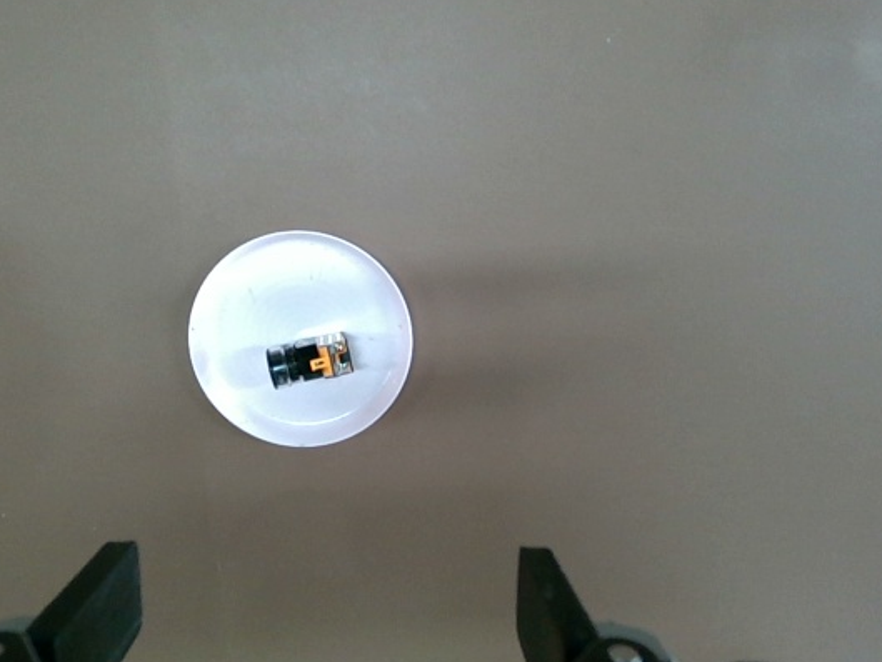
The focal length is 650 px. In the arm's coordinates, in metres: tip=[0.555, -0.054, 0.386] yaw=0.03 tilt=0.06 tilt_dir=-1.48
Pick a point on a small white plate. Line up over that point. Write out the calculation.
Small white plate: pixel (285, 287)
Spot straight below the gripper: (358, 316)
Gap right in the picture ≈ -0.059 m
Gap up in the picture ≈ 0.026 m
Picture right, in the arm's axes = (cos(yaw), sin(yaw)) = (cos(0.03), sin(0.03)) = (1.000, 0.030)
Picture up, in the arm's axes = (-sin(yaw), cos(yaw)) = (-0.030, 1.000)
Move = gap right * picture right + gap up * picture up = -0.059 * (1.000, 0.030) + 0.026 * (-0.030, 1.000) = (-0.060, 0.024) m
Goal = tip + move = (0.555, -0.054) + (-0.060, 0.024) = (0.495, -0.030) m
Distance to move = sqrt((-0.060)^2 + 0.024^2) = 0.065 m
Already lined up (within 0.02 m)? 0.065 >= 0.02, so no
